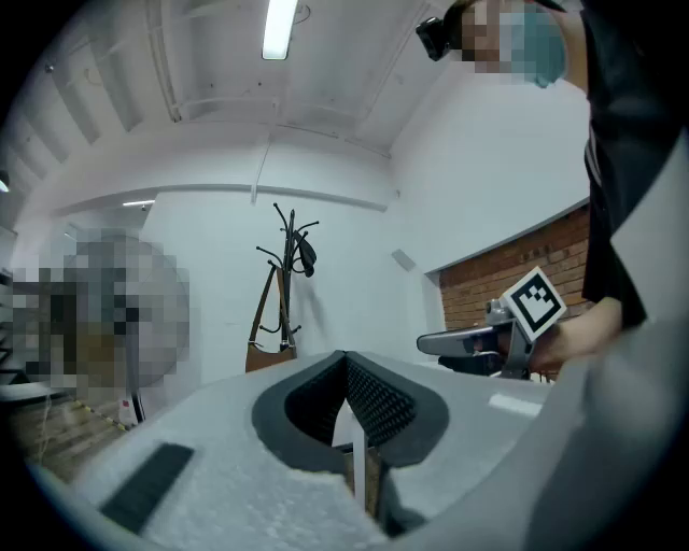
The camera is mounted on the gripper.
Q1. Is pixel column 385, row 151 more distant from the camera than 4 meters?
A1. no

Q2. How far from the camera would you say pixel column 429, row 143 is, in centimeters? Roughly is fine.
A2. around 130 centimeters

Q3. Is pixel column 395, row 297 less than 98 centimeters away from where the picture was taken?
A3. no

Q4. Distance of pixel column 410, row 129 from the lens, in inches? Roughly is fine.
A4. around 60 inches

